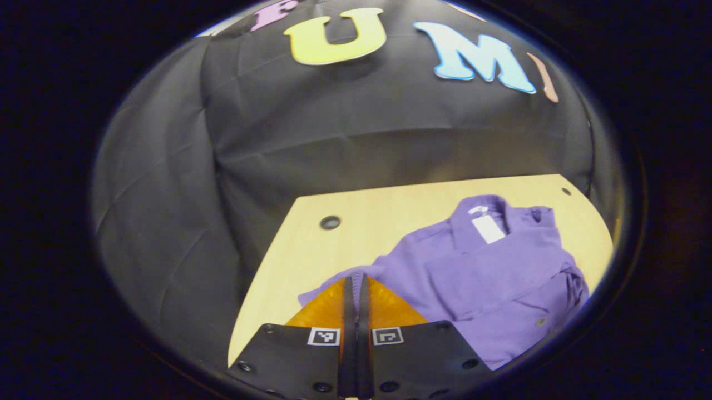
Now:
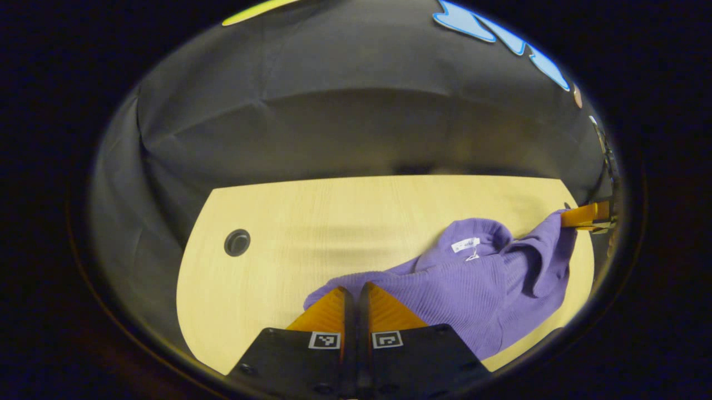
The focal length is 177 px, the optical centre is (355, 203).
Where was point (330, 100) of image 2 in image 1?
[388, 138]
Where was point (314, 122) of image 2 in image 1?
[378, 151]
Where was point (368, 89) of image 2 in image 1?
[408, 131]
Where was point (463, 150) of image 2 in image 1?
[468, 162]
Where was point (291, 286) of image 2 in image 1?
[380, 238]
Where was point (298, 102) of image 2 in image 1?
[369, 138]
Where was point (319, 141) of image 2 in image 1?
[380, 163]
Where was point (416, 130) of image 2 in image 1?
[437, 153]
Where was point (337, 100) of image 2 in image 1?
[391, 138]
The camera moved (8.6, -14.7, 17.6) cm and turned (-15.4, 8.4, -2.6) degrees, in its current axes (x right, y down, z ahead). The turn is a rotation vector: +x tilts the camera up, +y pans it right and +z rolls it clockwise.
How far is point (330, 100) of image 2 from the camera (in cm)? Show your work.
In image 1: (388, 138)
Lens distortion: too large to triangulate
Depth: about 25.2 cm
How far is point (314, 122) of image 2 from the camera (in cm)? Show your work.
In image 1: (378, 151)
Lens distortion: too large to triangulate
Depth: about 28.8 cm
